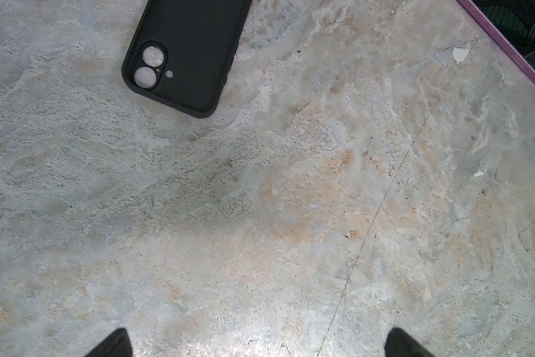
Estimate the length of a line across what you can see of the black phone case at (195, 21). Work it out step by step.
Physical size ≈ 7.8 cm
Edges: (146, 4), (239, 37)
Size in the image = √((239 − 146)² + (37 − 4)²) = 99 px
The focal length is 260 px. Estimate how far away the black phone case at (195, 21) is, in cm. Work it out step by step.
Depth = focal length × physical size / size in the image = 260 × 7.8 / 99 = 20.5 cm
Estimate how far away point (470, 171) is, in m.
0.251
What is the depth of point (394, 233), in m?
0.233
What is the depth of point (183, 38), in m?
0.216
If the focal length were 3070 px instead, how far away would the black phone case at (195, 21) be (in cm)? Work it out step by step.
Depth = focal length × physical size / size in the image = 3070 × 7.8 / 99 = 241.9 cm
